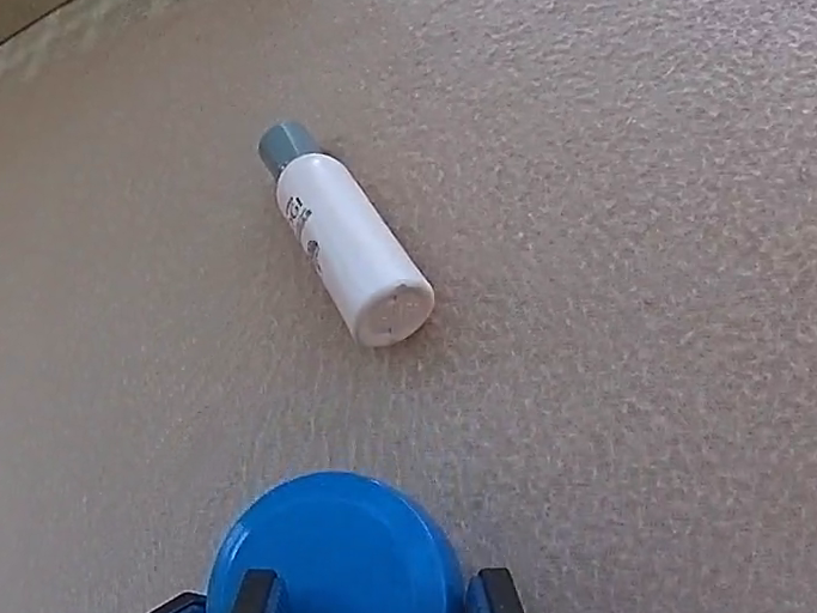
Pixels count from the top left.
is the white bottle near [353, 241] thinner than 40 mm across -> yes
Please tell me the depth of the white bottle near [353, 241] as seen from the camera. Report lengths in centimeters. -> 16.2 cm
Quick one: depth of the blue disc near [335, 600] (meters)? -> 0.125 m
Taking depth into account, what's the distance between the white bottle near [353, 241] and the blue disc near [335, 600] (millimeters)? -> 79 mm
